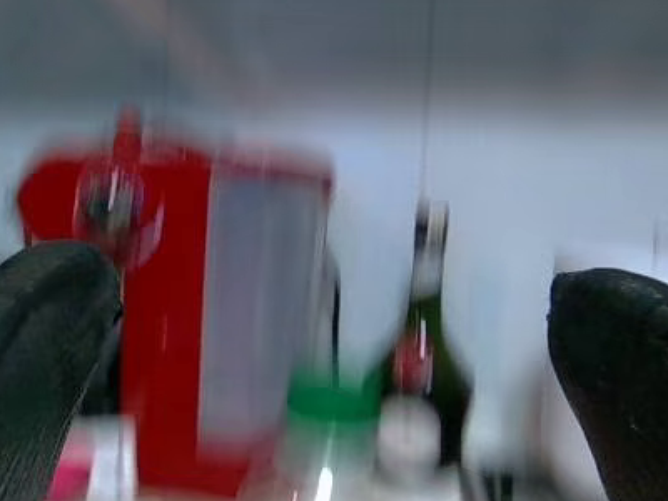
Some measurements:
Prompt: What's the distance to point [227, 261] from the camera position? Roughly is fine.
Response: 51 centimeters.

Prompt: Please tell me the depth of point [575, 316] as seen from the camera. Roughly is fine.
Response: 10 centimeters.

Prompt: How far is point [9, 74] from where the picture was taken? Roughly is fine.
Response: 77 centimeters.

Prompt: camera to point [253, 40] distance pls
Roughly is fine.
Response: 74 centimeters.

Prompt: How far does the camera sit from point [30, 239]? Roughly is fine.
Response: 52 centimeters.

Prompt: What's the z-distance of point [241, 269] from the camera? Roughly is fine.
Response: 51 centimeters.

